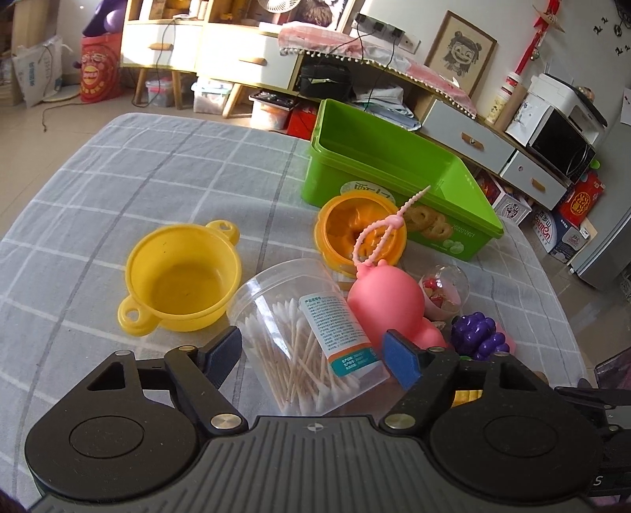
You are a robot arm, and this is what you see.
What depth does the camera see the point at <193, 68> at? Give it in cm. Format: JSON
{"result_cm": 90.6}
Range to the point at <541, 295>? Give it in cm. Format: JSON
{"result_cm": 38.3}
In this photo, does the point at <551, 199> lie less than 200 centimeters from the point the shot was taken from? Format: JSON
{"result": true}
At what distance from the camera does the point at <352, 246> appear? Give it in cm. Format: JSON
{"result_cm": 27.6}
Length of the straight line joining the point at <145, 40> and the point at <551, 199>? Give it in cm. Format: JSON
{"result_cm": 210.7}
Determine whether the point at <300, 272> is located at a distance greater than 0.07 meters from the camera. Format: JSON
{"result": true}
